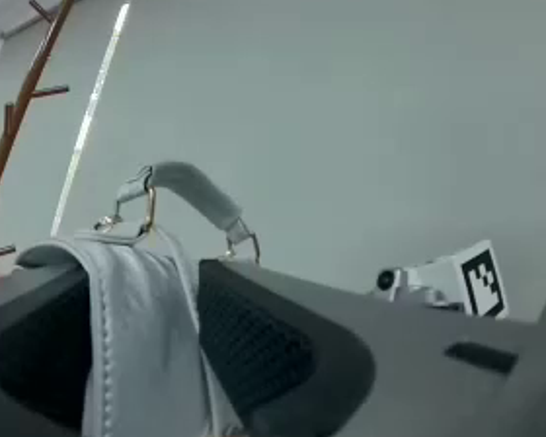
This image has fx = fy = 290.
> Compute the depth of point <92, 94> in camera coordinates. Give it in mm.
About 1034 mm.
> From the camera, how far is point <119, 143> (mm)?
About 947 mm.
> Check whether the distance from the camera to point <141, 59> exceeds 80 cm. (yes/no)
Yes.
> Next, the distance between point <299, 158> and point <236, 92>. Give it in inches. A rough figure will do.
About 12 in.
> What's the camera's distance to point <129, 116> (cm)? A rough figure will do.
About 96 cm.
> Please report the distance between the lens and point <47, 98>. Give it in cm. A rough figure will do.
About 112 cm.
